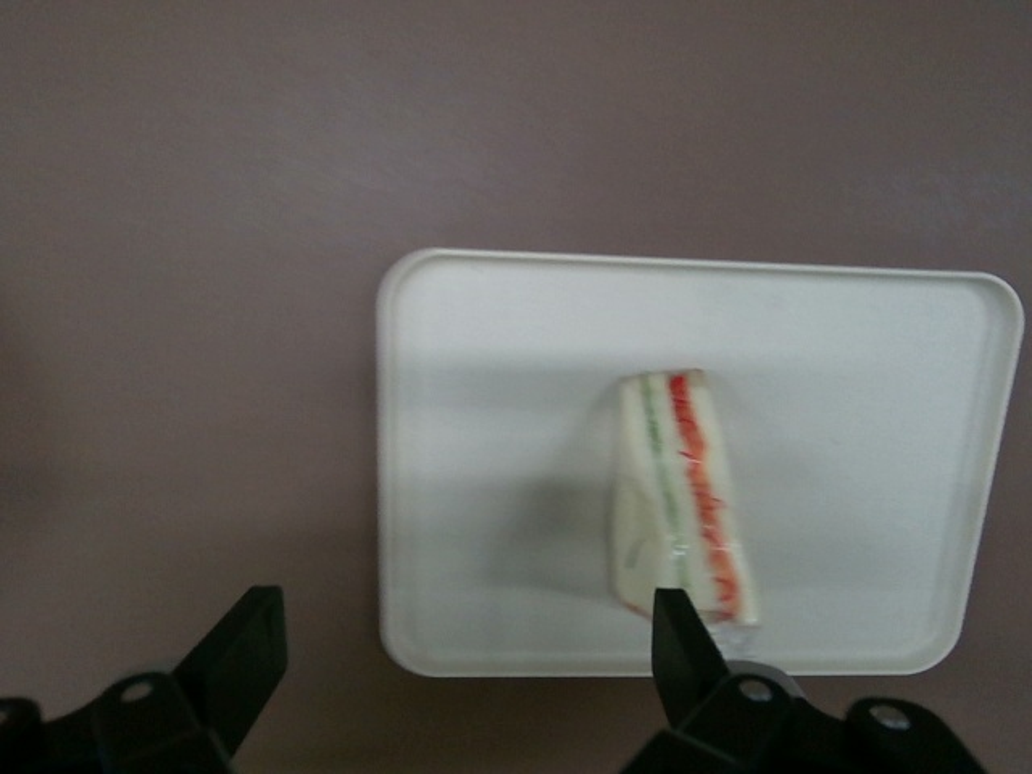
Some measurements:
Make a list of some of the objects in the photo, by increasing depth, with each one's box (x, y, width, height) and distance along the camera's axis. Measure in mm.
wrapped sandwich: [611, 369, 147, 260], 310 mm
white plastic tray: [379, 250, 643, 426], 384 mm

